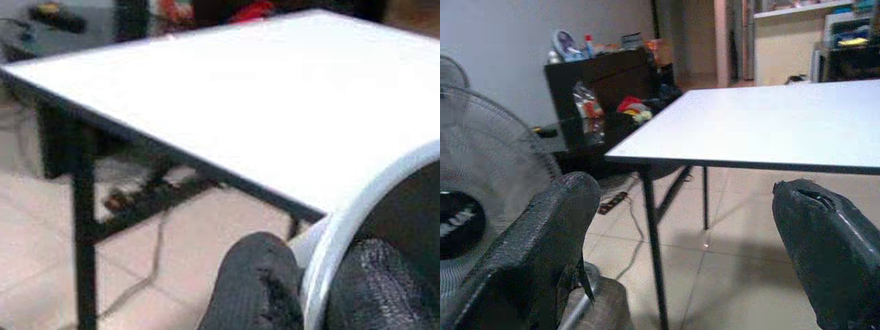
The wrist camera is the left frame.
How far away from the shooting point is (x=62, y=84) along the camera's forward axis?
1.973 ft

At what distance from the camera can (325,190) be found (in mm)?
426

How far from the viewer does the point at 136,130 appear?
0.505m

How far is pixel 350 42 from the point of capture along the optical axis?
2.842 ft

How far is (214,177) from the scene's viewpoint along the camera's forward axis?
0.443m

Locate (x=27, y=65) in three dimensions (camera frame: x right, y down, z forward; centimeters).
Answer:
(-20.7, -10.5, 64.8)

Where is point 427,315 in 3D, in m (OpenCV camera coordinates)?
(0.024, 0.018, 0.064)

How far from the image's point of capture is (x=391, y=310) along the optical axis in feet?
0.209

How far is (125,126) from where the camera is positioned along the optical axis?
0.513m

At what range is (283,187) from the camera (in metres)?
0.429

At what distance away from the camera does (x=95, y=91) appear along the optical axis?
591 mm

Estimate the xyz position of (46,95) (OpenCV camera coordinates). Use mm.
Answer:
(-167, -65, 575)
